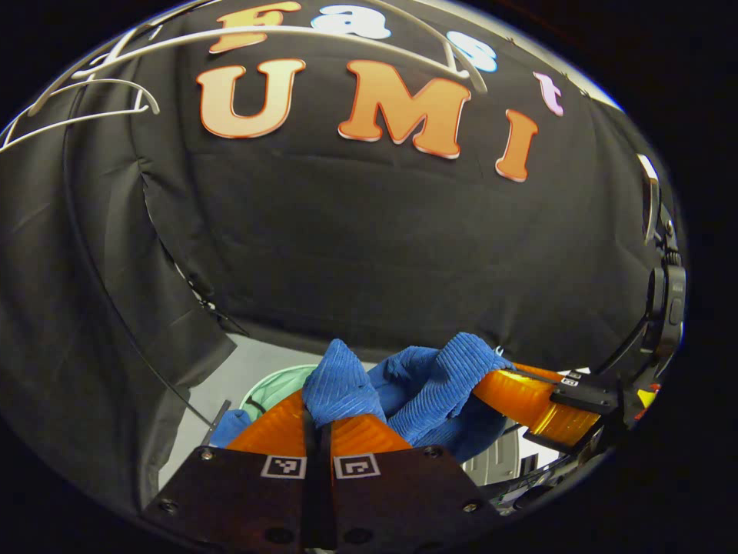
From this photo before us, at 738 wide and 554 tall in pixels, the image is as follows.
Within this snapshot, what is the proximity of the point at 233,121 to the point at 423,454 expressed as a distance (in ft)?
2.676

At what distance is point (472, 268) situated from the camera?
2.748ft

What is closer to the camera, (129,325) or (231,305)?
(129,325)

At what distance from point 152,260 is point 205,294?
327 mm

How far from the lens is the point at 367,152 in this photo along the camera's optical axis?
1.980ft

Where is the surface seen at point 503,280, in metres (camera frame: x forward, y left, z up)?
(0.853, -0.525, -0.011)

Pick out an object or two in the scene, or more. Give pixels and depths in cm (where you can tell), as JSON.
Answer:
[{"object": "grey floor", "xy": [259, 362], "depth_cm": 100.9}, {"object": "black wall cloth", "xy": [367, 246], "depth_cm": 81.2}, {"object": "blue garment", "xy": [436, 381]}, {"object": "dark rail", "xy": [82, 231]}]

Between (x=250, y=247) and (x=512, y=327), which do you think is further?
(x=512, y=327)

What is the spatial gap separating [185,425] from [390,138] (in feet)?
4.493

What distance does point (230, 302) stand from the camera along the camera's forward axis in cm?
100.1

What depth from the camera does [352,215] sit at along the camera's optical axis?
0.738m

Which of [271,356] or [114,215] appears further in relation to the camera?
[271,356]

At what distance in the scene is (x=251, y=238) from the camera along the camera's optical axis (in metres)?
0.787

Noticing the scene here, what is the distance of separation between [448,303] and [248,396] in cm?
81.3

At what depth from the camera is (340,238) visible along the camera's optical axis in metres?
0.790

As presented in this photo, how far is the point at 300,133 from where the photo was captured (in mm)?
558

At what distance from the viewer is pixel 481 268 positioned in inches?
32.64

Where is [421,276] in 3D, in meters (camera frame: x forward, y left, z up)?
(0.889, -0.195, 0.002)
